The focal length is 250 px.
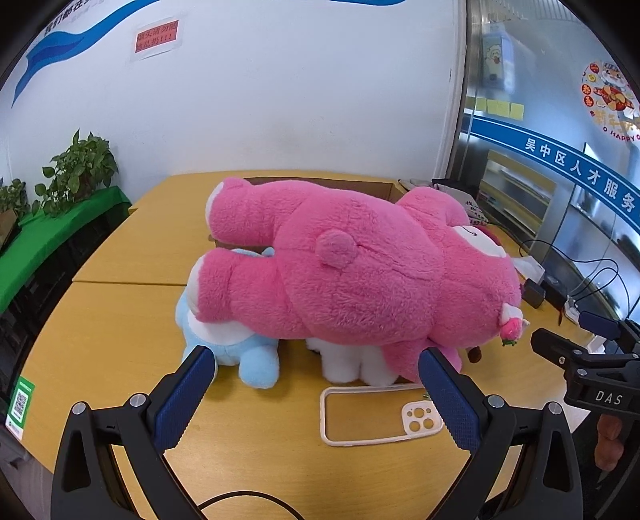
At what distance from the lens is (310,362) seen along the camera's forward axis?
30.7cm

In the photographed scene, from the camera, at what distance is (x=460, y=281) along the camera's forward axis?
197 millimetres

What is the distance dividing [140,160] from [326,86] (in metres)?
0.932

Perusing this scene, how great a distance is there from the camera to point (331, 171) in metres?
1.054

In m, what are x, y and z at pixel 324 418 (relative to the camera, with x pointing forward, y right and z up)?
(0.243, 0.009, -0.161)

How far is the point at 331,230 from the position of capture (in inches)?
6.86

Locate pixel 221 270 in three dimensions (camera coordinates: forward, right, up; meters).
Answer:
(0.214, -0.087, 0.004)

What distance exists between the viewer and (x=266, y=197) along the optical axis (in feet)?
0.724

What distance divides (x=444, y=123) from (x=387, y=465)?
51.14 inches

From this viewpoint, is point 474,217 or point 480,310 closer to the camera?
point 480,310

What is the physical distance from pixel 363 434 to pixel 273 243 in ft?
0.757

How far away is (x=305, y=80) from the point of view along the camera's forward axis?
2.552 feet

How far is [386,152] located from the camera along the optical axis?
1005 millimetres

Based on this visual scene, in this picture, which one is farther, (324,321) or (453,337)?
(453,337)

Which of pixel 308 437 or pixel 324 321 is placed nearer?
pixel 324 321

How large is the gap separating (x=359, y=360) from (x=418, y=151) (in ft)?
3.611

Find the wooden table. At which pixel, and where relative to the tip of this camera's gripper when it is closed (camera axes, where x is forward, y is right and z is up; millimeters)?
(120, 320), offset (183, -331, -42)

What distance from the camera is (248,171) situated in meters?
0.988
